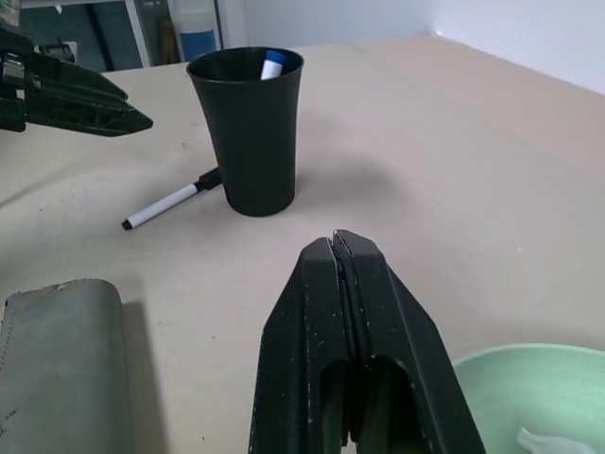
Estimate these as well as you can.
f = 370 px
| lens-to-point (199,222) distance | 0.282 m. |
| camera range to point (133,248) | 0.264 m. |
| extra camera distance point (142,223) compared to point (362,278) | 0.215 m. |
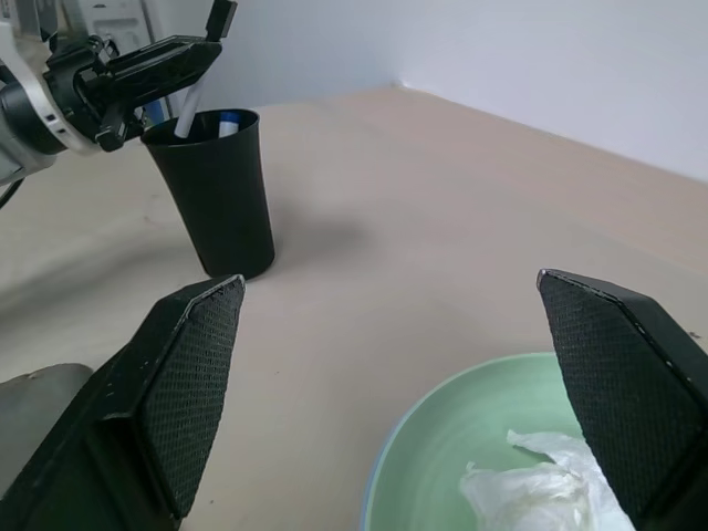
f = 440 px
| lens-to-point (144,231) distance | 0.387 m. |
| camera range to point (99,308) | 0.304 m. |
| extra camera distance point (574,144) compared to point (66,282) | 0.166 m. |
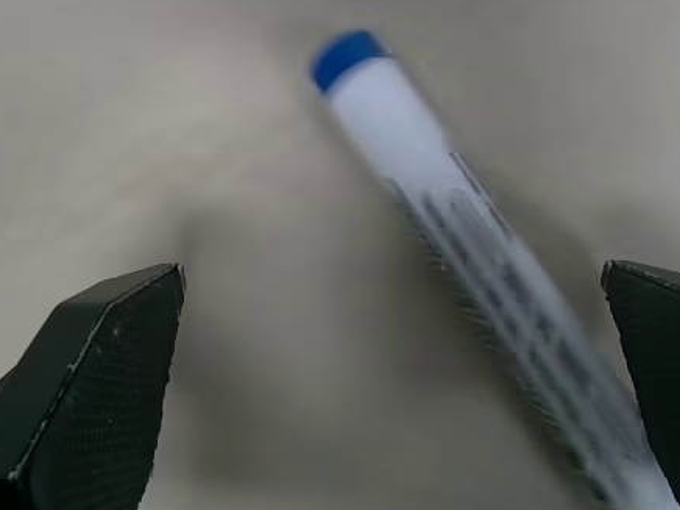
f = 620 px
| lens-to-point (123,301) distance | 0.077 m. |
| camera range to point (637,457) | 0.092 m. |
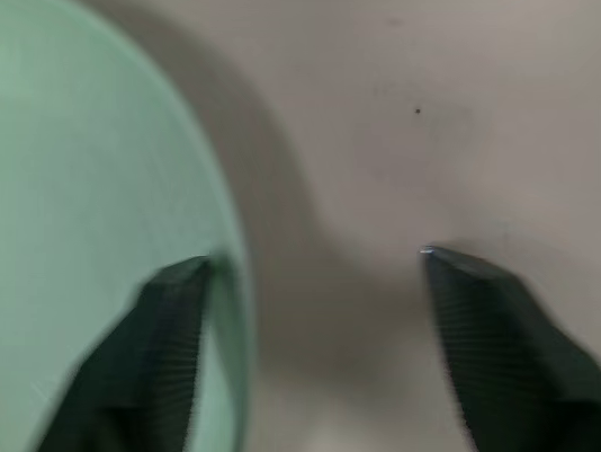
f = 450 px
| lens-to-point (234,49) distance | 0.111 m. |
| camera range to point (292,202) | 0.107 m. |
